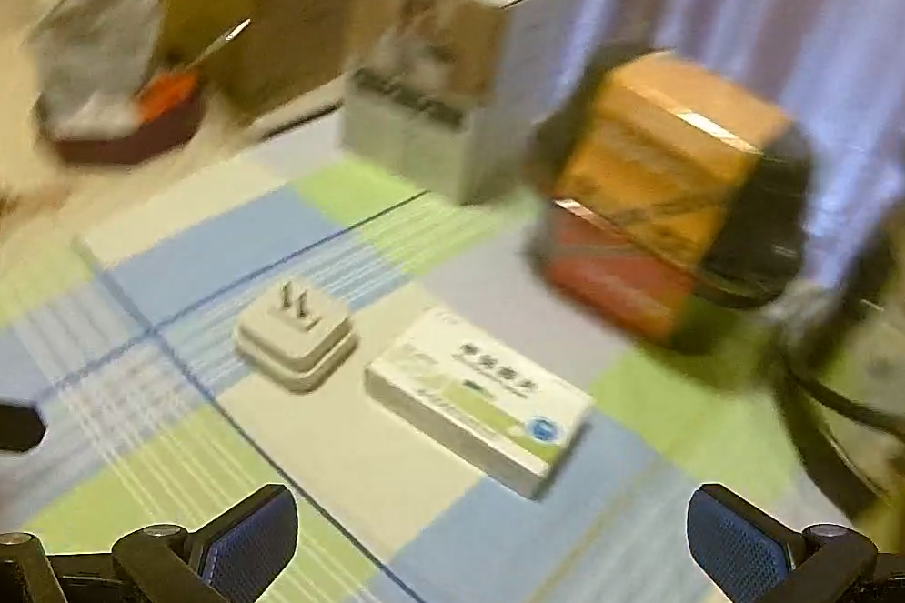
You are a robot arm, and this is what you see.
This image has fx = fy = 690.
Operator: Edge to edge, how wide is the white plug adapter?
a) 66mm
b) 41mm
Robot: a
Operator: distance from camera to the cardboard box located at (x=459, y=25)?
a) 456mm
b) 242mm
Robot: a
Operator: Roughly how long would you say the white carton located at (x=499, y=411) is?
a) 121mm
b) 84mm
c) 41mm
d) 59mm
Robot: a
